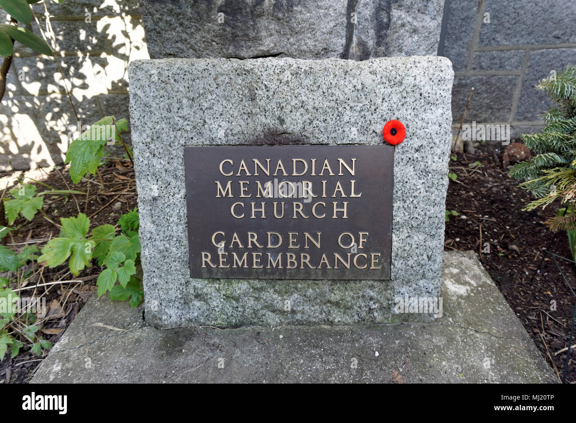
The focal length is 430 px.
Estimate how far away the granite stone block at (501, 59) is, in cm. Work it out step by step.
Opposite edges: (473, 60), (522, 60)
Actual size ≈ 15.6 cm
Apparent size = 522 - 473 = 49 px
Distance from the camera = focal length × actual size / apparent size = 430 × 15.6 / 49 = 136.9 cm
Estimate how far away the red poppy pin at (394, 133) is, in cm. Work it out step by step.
Opposite edges: (394, 119), (394, 145)
Actual size ≈ 4.5 cm
Apparent size = 145 - 119 = 26 px
Distance from the camera = focal length × actual size / apparent size = 430 × 4.5 / 26 = 74.4 cm
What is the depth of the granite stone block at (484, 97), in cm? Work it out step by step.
Opposite edges: (451, 99), (512, 99)
Actual size ≈ 20.0 cm
Apparent size = 512 - 451 = 61 px
Distance from the camera = focal length × actual size / apparent size = 430 × 20.0 / 61 = 141.0 cm
